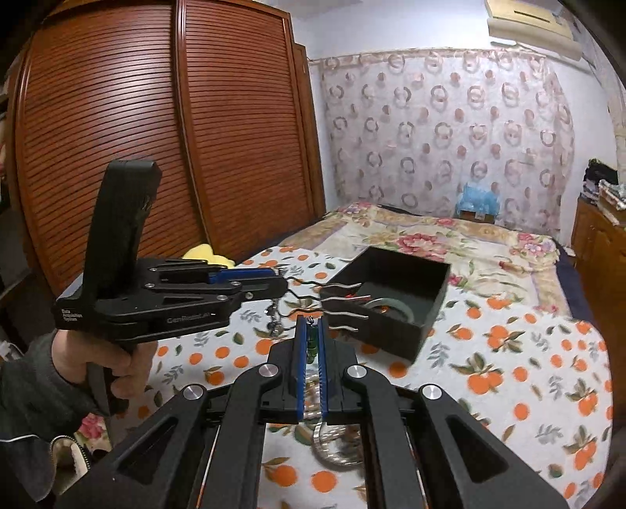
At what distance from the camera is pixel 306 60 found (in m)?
1.746

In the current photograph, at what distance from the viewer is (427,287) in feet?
1.013

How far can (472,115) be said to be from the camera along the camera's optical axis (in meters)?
1.315

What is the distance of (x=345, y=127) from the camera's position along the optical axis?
6.567ft

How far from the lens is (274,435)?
18.2cm

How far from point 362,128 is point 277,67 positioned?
115.5 cm

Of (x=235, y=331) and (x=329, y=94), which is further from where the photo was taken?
(x=329, y=94)

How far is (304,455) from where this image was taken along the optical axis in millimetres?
161

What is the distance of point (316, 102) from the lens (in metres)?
2.000

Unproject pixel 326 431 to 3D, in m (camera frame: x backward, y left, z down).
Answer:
(-0.180, -0.014, 0.151)

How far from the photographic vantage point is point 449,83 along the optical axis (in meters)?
1.277

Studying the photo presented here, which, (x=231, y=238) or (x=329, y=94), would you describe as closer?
(x=231, y=238)

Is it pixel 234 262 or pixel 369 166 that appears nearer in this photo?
pixel 234 262

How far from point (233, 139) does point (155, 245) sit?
55.7 centimetres

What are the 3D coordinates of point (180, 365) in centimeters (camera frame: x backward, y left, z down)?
(-26.6, 17.5, 13.4)

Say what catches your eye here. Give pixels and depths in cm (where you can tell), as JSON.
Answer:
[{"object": "box", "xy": [430, 313], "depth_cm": 21.6}, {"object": "silver bangle", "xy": [336, 446]}, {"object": "wooden wardrobe", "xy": [156, 136], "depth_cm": 67.4}]

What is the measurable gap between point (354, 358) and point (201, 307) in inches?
3.50

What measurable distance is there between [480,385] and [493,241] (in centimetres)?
113.8
